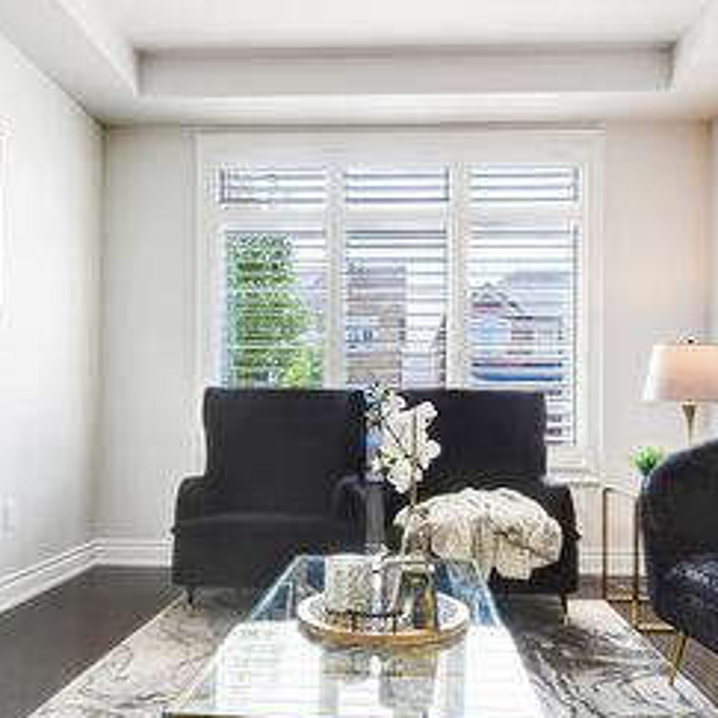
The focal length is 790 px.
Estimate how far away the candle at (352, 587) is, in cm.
167.1
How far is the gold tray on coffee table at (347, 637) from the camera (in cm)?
162.2
